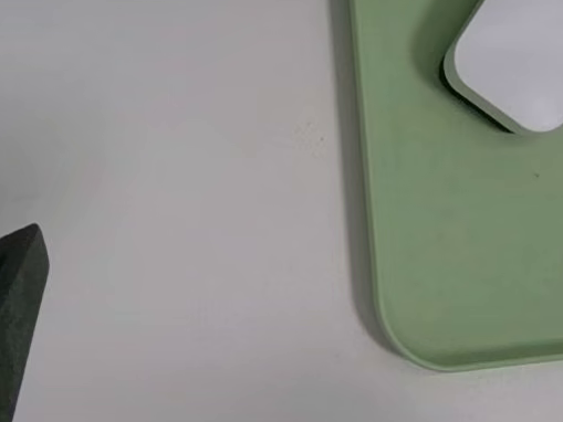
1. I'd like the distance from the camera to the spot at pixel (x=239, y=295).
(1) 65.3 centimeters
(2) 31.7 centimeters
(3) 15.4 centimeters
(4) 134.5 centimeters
(2) 31.7 centimeters
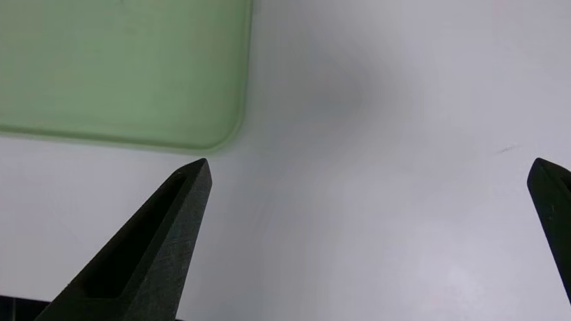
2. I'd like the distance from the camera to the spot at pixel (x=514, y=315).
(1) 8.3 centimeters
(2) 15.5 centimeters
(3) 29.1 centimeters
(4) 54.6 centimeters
(3) 29.1 centimeters
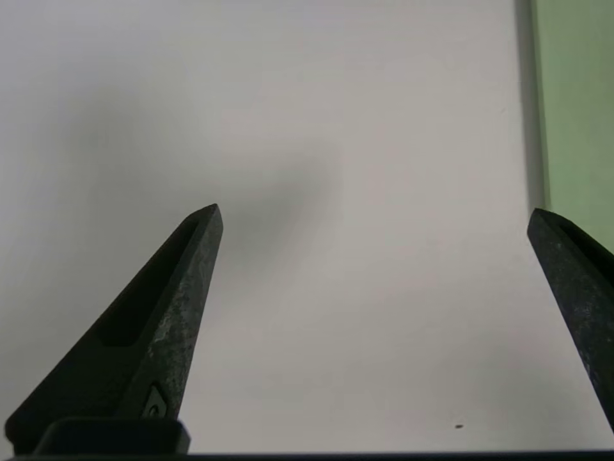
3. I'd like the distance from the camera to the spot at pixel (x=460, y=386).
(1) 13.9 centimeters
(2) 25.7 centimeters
(2) 25.7 centimeters
